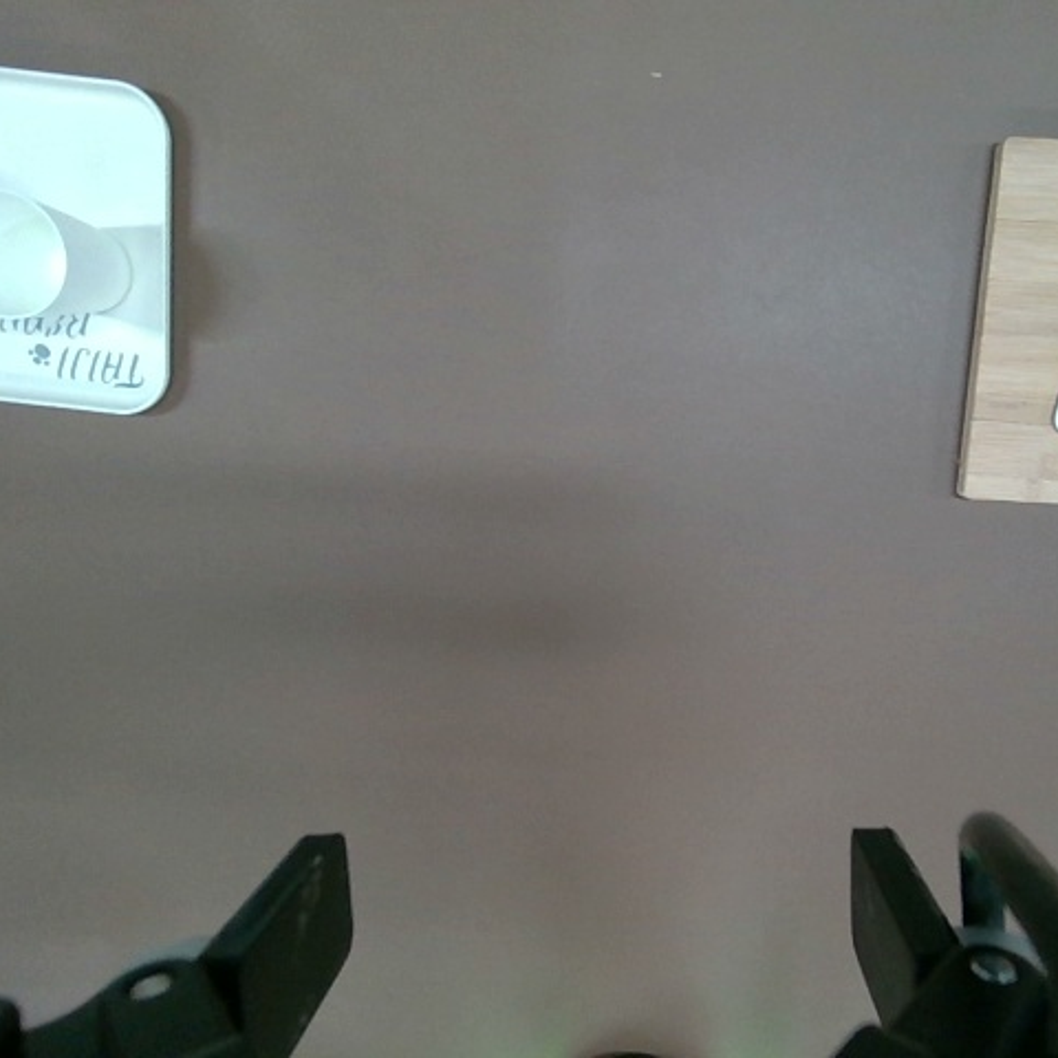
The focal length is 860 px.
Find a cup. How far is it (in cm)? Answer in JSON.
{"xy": [12, 247], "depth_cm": 55.2}
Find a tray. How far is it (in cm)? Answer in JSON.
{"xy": [78, 375], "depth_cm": 60.2}
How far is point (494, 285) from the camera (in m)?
0.587
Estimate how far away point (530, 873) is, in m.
0.667
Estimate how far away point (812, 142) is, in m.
0.567
